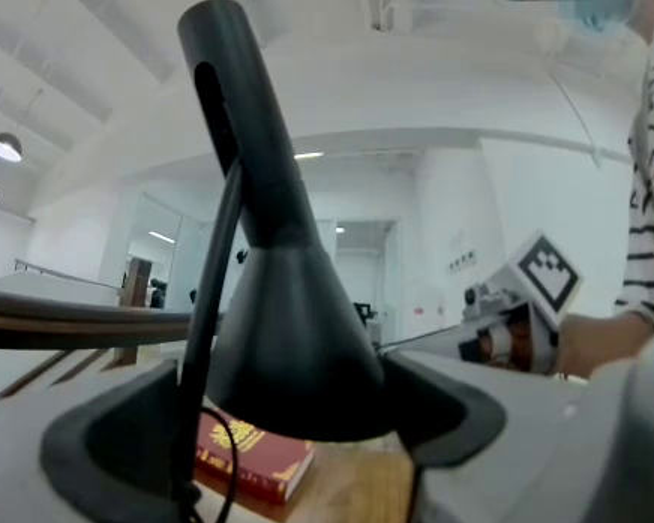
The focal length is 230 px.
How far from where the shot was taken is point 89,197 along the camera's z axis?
2.100 m

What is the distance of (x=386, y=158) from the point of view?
11.063 feet

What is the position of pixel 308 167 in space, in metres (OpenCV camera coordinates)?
(-0.263, -1.519, 3.463)

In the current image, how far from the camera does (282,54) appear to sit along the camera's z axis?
166.9 cm

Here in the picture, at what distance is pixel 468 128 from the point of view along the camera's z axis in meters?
1.234

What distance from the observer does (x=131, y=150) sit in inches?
70.82

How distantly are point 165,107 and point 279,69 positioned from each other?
1.483m

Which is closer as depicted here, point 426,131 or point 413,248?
point 426,131

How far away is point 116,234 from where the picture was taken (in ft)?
6.687

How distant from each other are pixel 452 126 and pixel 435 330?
1.699 m

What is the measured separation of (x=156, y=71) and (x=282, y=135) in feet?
11.479

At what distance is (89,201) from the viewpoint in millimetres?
2078

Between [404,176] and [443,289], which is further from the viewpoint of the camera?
[404,176]

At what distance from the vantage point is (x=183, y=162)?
1.638 meters

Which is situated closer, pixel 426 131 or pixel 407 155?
pixel 426 131

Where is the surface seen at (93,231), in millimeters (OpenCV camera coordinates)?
(-2968, -358, 1948)

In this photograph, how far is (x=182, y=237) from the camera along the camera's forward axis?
3228mm

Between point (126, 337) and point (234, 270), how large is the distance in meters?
3.194

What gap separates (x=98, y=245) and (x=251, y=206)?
10.661ft

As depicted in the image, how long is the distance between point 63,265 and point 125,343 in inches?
146.49

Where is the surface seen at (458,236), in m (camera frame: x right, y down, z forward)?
(1.102, -0.199, 1.837)
